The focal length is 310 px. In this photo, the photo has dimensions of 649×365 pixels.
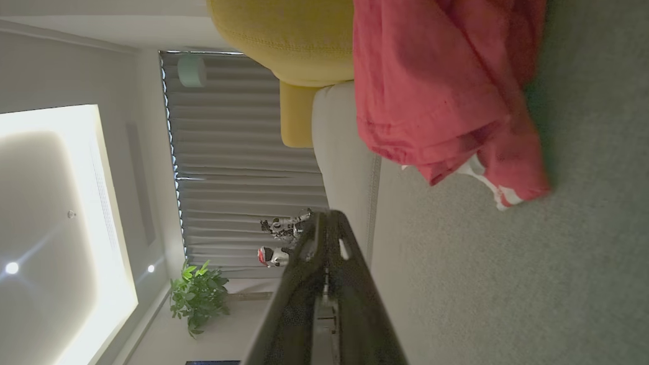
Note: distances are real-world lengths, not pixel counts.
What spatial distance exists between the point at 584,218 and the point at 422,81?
9.2 cm

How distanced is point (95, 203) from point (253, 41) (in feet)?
10.673

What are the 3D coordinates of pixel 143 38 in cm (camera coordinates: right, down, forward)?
(-157.2, -124.6, 266.4)

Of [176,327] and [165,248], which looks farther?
[165,248]

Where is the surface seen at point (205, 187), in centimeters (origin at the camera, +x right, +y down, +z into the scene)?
(-156.3, 6.4, 402.3)

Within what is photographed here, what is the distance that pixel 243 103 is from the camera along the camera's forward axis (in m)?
3.776

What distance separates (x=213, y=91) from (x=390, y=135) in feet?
12.852

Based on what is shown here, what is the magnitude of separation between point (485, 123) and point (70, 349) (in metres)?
3.740

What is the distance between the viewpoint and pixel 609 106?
0.389 ft

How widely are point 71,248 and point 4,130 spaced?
1.164 metres

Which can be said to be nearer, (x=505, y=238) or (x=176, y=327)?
(x=505, y=238)

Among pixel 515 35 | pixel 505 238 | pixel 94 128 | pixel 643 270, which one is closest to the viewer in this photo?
pixel 643 270

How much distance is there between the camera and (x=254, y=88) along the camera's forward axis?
12.255 feet

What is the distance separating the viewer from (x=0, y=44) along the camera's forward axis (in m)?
1.906

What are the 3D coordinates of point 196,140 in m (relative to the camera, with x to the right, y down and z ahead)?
(-1.609, -0.525, 3.862)

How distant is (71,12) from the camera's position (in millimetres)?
1672

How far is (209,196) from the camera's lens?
405.8 cm

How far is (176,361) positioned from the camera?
3.001 m

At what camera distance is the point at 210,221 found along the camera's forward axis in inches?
163.68

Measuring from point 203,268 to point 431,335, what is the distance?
13.226ft

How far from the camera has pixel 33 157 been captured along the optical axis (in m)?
2.240

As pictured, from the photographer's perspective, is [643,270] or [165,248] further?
[165,248]

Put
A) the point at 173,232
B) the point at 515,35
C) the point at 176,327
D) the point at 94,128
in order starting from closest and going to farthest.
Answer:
the point at 515,35 < the point at 94,128 < the point at 176,327 < the point at 173,232
